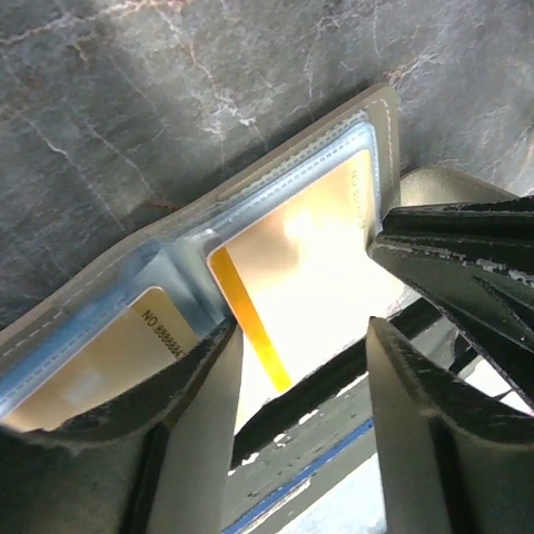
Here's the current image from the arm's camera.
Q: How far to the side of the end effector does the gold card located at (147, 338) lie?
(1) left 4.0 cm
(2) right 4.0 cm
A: (1)
